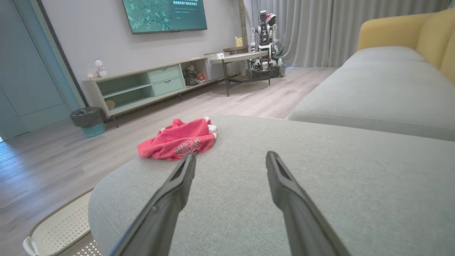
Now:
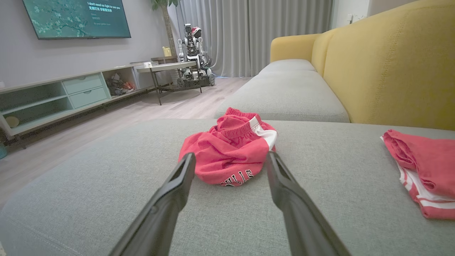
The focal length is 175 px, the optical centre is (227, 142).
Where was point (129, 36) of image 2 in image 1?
[205, 28]
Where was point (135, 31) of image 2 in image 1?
[211, 23]
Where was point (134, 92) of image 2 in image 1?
[205, 82]
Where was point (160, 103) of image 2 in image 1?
[227, 94]
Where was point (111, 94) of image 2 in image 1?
[186, 84]
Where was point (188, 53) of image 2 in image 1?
[260, 43]
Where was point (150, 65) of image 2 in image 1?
[222, 56]
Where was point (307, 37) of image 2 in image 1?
[413, 18]
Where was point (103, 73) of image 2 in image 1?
[181, 64]
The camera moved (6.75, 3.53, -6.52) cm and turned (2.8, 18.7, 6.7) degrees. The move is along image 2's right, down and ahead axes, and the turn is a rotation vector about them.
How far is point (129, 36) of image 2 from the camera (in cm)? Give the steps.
Match in image 1: (205, 28)
Lens distortion: small
Corrected for the turn = (205, 28) rotated by (-2.8, -18.7, -6.7) degrees = (130, 35)
Parallax in x = 130 − 129 = 1 px, too small to triangulate
Depth by eye ≈ 263.3 cm
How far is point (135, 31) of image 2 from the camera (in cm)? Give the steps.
Match in image 1: (211, 23)
Lens distortion: small
Corrected for the turn = (211, 23) rotated by (-2.8, -18.7, -6.7) degrees = (136, 30)
Parallax in x = 136 − 135 = 1 px, too small to triangulate
Depth by eye ≈ 282.5 cm
